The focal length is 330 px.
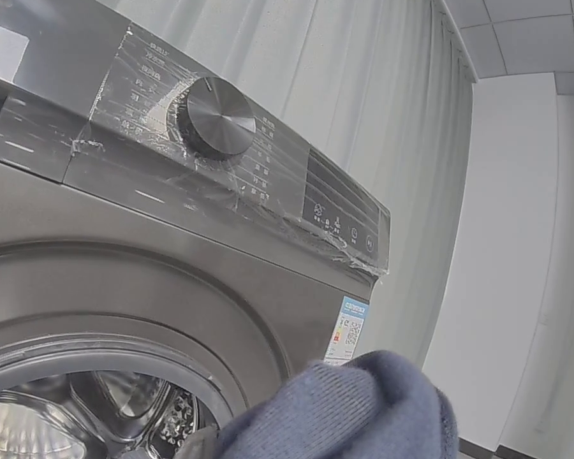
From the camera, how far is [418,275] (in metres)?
1.968

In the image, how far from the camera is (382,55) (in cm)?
149.7

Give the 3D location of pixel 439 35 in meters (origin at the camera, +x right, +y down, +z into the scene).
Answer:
(1.125, -1.380, 2.156)

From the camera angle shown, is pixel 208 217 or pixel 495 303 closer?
pixel 208 217

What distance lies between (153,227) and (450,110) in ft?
8.445

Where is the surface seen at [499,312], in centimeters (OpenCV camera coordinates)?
(151.6, 54.4, 214.4)

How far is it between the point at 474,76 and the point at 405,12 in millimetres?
1441

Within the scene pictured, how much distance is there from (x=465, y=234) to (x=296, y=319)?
2531 millimetres

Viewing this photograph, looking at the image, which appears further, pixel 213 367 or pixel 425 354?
pixel 425 354

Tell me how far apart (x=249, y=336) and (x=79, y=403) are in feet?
1.238

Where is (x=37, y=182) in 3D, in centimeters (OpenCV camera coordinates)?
(-13.7, -2.9, 15.1)

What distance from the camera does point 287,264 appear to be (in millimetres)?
300

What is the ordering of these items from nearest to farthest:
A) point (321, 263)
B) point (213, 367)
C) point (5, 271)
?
1. point (5, 271)
2. point (213, 367)
3. point (321, 263)

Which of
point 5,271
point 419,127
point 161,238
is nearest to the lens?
point 5,271

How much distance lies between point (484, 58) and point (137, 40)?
10.790 ft

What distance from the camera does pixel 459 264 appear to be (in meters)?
2.405

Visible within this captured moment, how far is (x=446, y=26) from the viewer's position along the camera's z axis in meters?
2.301

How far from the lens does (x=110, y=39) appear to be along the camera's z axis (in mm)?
175

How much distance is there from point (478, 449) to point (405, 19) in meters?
2.724

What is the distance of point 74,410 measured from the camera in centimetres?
42.0

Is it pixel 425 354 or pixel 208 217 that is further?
pixel 425 354

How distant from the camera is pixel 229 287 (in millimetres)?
259

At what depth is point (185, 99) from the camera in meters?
0.203
